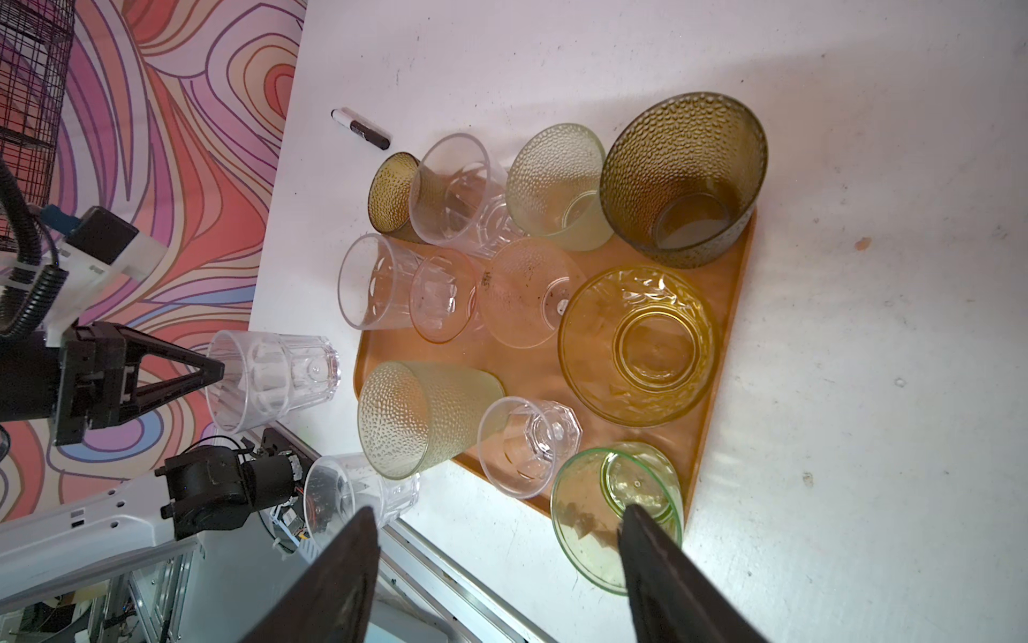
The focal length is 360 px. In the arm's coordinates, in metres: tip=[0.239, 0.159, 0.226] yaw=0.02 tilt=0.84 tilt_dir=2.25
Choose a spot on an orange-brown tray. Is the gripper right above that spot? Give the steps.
Orange-brown tray: at (526, 369)
Where the gripper would land: (647, 432)
Error right in the picture ~ -0.102 m
Error up in the picture ~ 0.046 m
Picture right, in the arm's axes = (cos(yaw), sin(yaw)) = (cos(0.02), sin(0.02)) = (1.000, 0.020)
Picture up, in the arm's axes = (-sin(yaw), cos(yaw)) = (-0.020, 1.000)
Move = error right * picture right + error up * picture up = -0.102 * (1.000, 0.020) + 0.046 * (-0.020, 1.000) = (-0.103, 0.044) m
Goal = tip + move = (0.239, 0.159) + (-0.103, 0.044) = (0.136, 0.203) m
Length of the move = sqrt((-0.103)**2 + 0.044**2) = 0.112 m
Lined up (within 0.02 m)? 0.112 >= 0.02, so no
